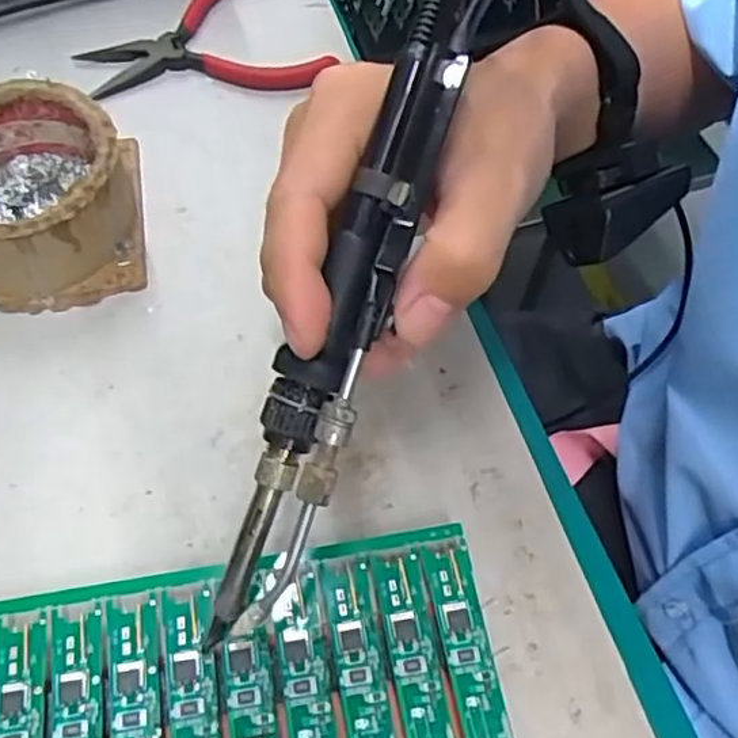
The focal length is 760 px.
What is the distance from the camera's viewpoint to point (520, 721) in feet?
0.794

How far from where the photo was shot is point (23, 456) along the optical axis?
277 mm

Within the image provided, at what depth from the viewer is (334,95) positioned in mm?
224

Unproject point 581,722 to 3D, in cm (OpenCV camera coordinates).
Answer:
(6.5, 10.9, 24.2)

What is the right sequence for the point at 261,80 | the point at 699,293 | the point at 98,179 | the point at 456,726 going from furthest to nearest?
1. the point at 261,80
2. the point at 699,293
3. the point at 98,179
4. the point at 456,726

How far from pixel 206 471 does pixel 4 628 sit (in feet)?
0.264

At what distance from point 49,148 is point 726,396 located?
318 millimetres

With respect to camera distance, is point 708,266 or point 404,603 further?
point 708,266

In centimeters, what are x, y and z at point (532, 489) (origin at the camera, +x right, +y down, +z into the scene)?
(5.9, 4.3, 27.9)

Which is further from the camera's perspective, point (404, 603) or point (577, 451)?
point (577, 451)

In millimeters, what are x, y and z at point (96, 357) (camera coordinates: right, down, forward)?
(-108, -5, 297)

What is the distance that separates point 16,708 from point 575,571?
7.12 inches

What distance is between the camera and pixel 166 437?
0.282m

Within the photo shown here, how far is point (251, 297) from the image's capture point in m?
0.310

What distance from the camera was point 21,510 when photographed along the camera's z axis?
265 mm

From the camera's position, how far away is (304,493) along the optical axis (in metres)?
0.213

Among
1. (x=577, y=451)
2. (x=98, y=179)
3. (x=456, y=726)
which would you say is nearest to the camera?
(x=456, y=726)

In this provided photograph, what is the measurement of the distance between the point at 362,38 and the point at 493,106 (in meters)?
0.558

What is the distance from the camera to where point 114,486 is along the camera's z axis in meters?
0.272

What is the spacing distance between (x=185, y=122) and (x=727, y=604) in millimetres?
338

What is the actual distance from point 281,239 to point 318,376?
0.133 feet

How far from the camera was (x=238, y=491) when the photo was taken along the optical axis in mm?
274

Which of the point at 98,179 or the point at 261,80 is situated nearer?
the point at 98,179
